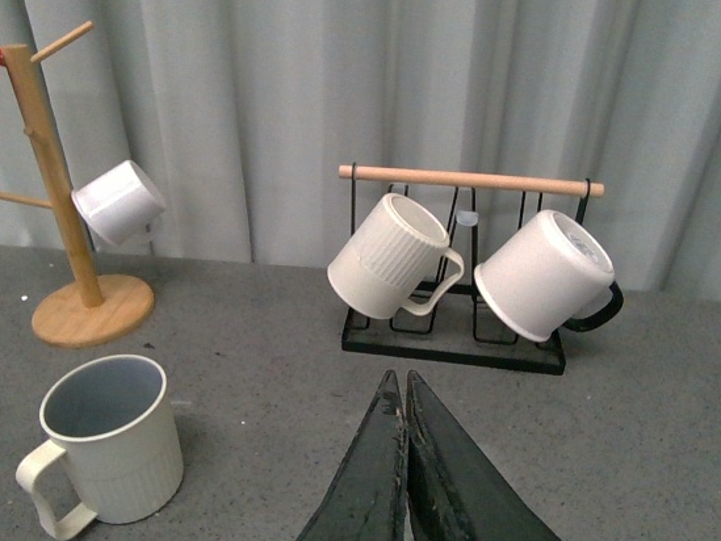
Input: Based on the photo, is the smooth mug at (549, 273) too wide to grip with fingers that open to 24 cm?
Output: no
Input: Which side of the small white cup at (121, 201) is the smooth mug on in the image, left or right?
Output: right
